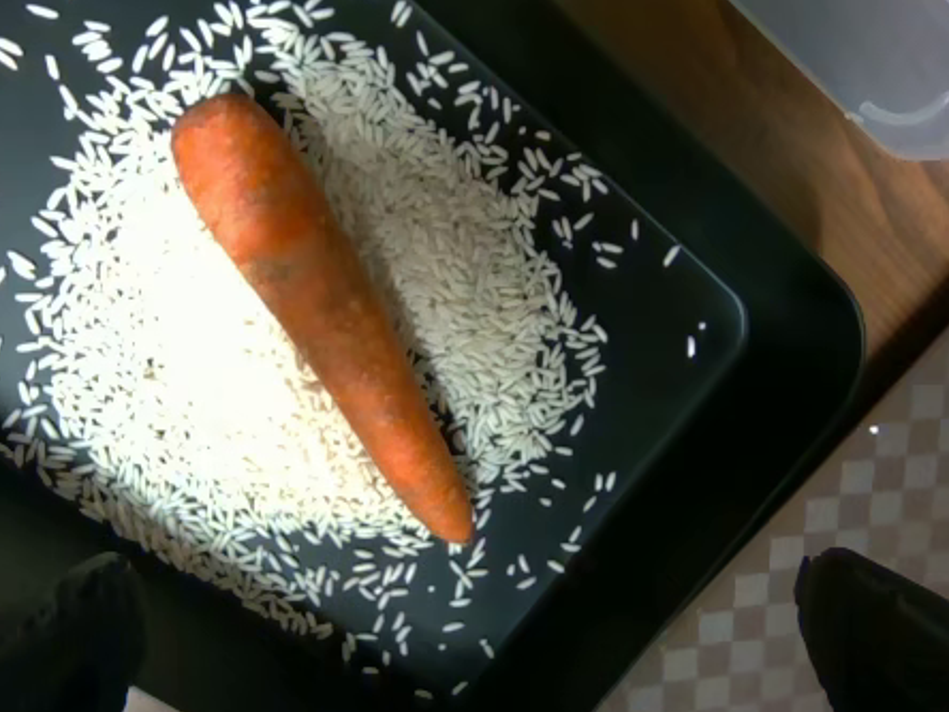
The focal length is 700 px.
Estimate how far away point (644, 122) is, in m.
0.17
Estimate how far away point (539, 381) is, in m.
0.21
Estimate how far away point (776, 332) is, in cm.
20.8
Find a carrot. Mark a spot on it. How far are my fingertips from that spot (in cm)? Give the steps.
Where the fingertips would meet: at (459, 589), depth ≈ 9.5 cm
Carrot: at (251, 184), depth ≈ 15.8 cm
Forward = object depth - fingertip depth = 15.8 - 9.5 = 6.3 cm
Right of the fingertips ≈ -4.8 cm
Down from the fingertips ≈ -7.0 cm
Total distance = √(forward² + right² + down²) = √(6.3² + (-4.8)² + (-7.0)²) = 10.6 cm
